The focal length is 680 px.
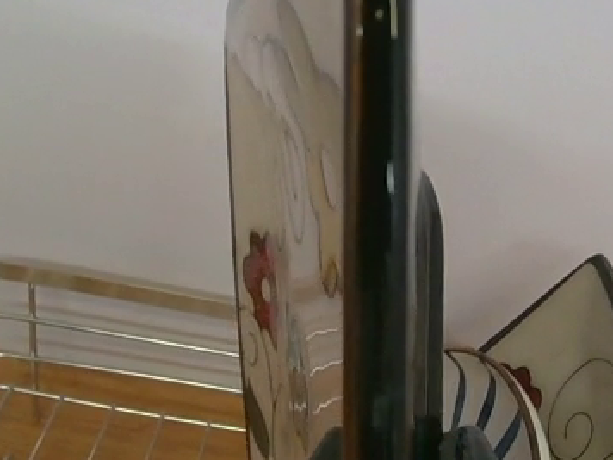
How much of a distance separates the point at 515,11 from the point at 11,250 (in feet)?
1.047

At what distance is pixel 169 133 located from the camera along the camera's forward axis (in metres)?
0.354

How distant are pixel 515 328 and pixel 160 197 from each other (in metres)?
0.203

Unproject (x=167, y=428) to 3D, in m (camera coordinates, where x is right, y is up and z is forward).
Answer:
(-0.088, -0.129, 0.453)

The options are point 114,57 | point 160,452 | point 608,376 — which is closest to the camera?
point 608,376

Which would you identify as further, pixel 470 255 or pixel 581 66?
pixel 470 255

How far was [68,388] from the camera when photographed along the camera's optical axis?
0.466 m

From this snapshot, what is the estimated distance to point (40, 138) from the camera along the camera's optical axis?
14.53 inches

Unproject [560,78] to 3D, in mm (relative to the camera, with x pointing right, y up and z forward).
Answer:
(118, 70, 299)

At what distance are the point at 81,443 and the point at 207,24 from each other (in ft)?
0.896

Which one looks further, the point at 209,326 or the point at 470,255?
the point at 209,326

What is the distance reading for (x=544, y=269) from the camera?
0.372m

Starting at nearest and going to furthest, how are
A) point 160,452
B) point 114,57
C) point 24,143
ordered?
point 114,57
point 24,143
point 160,452

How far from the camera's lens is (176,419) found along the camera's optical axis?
0.458 metres

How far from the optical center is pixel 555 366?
11.78 inches

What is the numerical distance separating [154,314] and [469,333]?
200 mm

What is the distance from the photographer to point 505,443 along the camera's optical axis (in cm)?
25.8

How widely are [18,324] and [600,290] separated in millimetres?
369

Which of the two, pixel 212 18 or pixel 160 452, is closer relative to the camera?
pixel 212 18

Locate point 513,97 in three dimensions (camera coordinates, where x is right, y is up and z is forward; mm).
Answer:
(98, 63, 310)

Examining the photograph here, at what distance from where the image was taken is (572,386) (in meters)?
0.283

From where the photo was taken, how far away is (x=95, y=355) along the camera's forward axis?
0.476 m

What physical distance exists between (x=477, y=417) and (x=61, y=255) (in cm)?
26.7
